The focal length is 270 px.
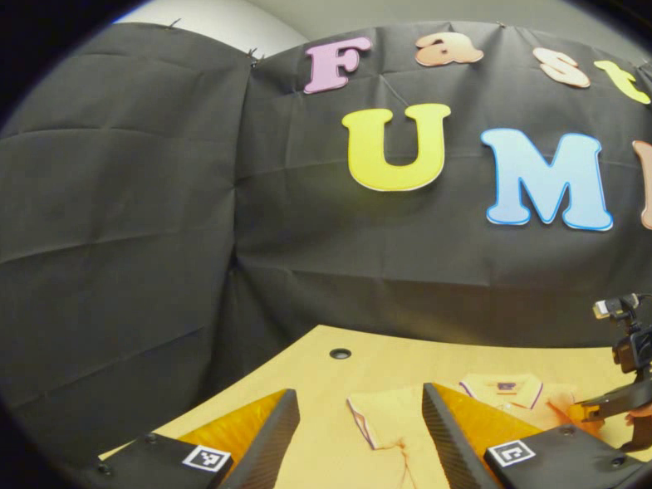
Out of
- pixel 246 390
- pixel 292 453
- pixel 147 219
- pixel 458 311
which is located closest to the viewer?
pixel 292 453

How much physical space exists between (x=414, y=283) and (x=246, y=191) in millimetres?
798

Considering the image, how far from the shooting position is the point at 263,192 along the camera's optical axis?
1.04 m

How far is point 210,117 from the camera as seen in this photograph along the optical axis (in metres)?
0.98

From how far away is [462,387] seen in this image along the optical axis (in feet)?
1.39

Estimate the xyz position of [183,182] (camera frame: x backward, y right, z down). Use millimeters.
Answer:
(-893, -548, -281)

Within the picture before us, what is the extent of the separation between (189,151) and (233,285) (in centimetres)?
66.8

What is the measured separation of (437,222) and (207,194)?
0.86 m

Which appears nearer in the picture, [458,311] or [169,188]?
[458,311]

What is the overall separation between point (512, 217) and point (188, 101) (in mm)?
1288

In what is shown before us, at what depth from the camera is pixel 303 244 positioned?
93.1cm

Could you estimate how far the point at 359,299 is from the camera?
0.82 metres

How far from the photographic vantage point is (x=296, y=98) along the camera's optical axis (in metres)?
1.02

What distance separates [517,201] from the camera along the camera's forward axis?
1.907 ft

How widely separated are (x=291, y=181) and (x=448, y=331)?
0.80 metres

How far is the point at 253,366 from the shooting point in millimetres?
1083

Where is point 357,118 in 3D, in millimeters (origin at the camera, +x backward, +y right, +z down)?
(-868, 100, -528)

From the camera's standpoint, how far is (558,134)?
51.1 cm

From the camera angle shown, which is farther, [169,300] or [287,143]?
[287,143]

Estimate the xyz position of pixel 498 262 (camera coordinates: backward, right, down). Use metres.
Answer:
(-0.603, 0.462, 0.046)

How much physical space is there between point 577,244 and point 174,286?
129.0 centimetres

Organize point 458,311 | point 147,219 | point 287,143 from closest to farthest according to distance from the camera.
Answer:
point 458,311 → point 147,219 → point 287,143

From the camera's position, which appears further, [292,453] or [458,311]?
[458,311]
